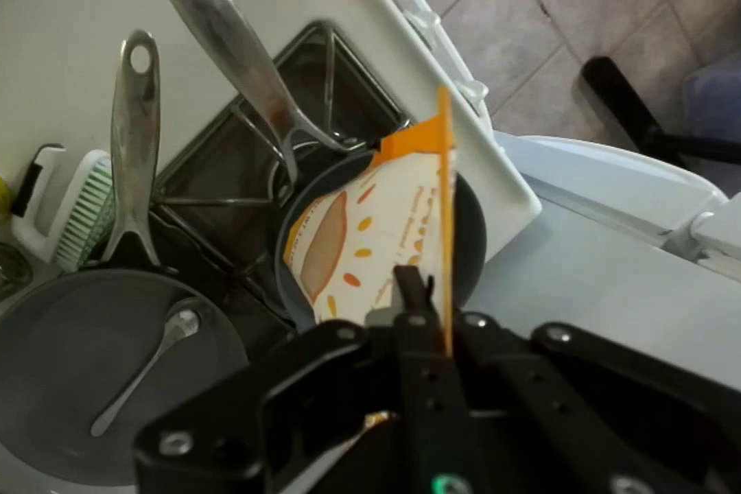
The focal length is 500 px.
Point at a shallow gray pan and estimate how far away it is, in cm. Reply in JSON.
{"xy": [60, 344], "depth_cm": 41.9}
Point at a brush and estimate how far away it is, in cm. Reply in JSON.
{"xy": [83, 213], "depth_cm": 39.5}
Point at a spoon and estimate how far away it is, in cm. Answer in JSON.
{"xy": [146, 370], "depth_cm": 43.8}
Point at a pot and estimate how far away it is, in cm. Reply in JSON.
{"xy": [469, 227], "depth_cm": 38.1}
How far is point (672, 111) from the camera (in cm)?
164.6
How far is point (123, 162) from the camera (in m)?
0.320
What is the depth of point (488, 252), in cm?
52.7
